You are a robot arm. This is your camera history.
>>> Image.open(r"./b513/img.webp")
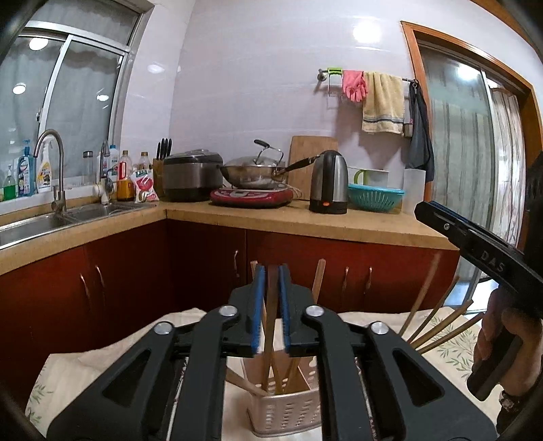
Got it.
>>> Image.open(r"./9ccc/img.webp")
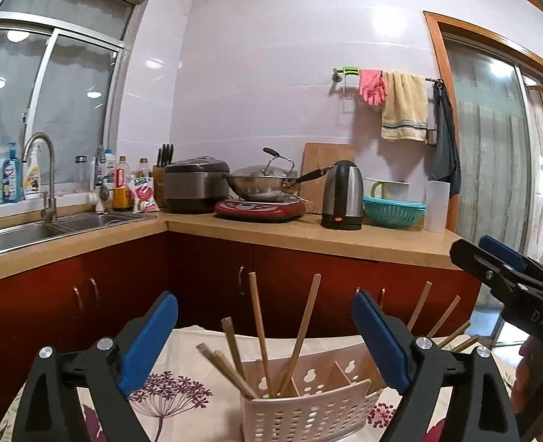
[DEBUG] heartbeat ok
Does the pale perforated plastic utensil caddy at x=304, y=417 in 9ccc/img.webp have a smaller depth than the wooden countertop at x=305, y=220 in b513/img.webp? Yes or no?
Yes
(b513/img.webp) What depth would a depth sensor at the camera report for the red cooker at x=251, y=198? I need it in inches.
Roughly 30.2in
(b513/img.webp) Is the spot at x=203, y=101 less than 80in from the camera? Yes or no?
Yes
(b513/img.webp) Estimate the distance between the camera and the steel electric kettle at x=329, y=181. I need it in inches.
Roughly 27.6in
